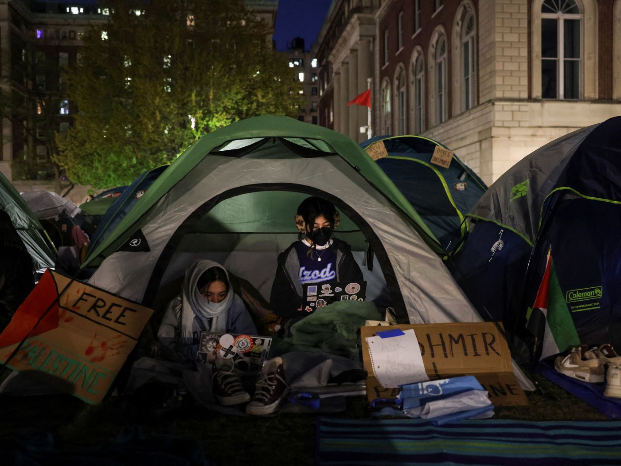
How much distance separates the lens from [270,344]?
4.14 meters

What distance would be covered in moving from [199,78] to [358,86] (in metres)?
13.3

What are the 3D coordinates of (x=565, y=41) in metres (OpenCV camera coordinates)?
(7.07, -5.31, 15.92)

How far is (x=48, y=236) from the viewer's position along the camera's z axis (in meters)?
8.59

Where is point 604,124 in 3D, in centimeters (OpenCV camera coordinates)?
(232, -85, 453)

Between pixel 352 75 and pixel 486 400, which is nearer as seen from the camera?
pixel 486 400

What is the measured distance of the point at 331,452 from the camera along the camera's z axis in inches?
112

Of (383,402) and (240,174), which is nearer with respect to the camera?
(383,402)

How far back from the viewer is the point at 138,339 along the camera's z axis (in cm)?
384

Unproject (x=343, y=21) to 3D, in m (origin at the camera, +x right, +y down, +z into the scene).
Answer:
(2.20, -14.04, 37.87)

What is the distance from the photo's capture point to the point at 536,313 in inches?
157

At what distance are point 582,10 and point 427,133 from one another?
6.99 metres

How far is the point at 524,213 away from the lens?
469 centimetres

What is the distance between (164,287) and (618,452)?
12.8ft

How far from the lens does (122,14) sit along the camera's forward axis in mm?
20788

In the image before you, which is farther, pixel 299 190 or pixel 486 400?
pixel 299 190

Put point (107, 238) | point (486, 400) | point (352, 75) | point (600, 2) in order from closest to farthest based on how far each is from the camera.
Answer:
point (486, 400), point (107, 238), point (600, 2), point (352, 75)

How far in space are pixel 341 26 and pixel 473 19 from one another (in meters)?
21.1

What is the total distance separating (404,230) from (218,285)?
4.90 ft

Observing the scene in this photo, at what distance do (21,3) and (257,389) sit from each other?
55.4m

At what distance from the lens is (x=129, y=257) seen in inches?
163

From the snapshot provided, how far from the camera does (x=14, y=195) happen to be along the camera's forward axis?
7.86 metres

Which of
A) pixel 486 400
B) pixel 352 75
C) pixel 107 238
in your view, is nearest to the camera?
pixel 486 400
